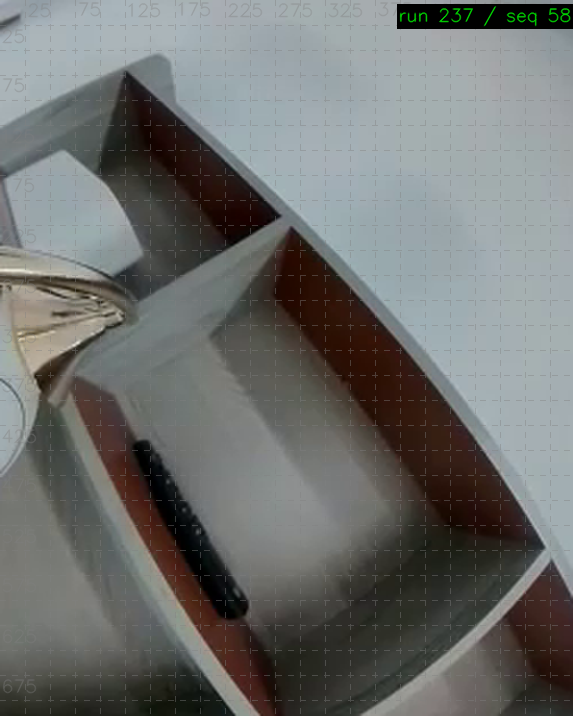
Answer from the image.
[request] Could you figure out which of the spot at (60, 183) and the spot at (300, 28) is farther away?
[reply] the spot at (300, 28)
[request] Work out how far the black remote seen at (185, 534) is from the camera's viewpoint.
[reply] 251 mm
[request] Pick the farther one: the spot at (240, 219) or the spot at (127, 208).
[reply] the spot at (127, 208)
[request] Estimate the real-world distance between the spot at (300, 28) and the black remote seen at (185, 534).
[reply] 947 mm
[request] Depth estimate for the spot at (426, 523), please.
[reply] 351 mm
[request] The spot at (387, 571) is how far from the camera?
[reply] 333 mm
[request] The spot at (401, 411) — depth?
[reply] 312 mm
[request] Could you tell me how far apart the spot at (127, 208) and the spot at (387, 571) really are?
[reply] 514 mm
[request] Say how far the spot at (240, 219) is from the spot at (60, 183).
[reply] 199 mm
